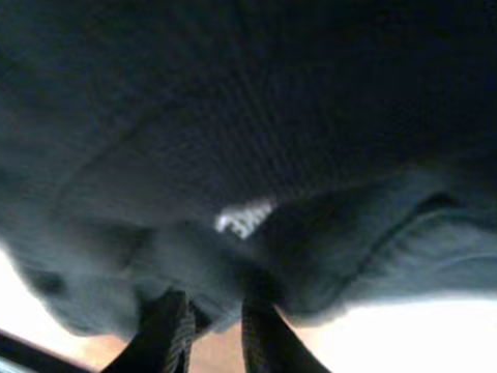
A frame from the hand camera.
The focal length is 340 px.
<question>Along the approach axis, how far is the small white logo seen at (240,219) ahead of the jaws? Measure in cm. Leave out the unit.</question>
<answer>3.2</answer>
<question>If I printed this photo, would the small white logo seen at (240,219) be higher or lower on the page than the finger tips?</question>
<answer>higher</answer>
